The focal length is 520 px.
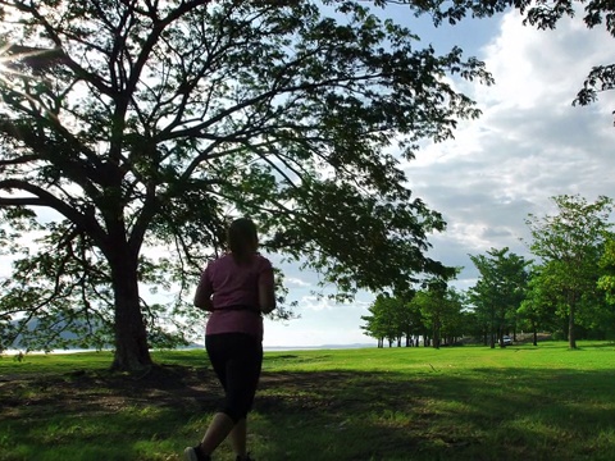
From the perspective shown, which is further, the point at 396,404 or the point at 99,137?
the point at 99,137

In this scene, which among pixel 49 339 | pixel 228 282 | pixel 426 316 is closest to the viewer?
pixel 228 282

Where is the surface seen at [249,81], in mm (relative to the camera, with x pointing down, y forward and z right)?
(-4490, 15906, -1733)

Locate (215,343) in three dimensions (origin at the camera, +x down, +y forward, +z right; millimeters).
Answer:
(906, 4248, -726)

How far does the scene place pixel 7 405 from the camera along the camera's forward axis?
928cm

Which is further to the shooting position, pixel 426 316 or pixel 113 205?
pixel 426 316

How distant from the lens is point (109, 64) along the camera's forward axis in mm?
15051

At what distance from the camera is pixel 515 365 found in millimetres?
18126

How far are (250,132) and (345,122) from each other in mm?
3017

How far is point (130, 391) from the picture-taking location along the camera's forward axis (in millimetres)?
10747

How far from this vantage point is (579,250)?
40.3 metres

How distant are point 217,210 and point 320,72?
434 centimetres

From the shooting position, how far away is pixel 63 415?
780 cm

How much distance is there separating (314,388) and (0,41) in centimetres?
1019

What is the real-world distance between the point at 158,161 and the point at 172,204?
1.30 metres

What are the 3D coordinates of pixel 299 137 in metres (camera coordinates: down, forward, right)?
(-2.43, 13.74, -0.20)

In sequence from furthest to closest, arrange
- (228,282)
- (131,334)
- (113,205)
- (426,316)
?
(426,316), (131,334), (113,205), (228,282)

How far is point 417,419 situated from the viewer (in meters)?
6.33

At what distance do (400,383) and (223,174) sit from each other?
300 inches

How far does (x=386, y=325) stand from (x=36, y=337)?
6658 centimetres

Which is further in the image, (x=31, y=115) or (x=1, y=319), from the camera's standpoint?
(x=1, y=319)

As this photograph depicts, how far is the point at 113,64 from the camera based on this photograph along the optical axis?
14849mm

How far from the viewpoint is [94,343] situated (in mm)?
17888
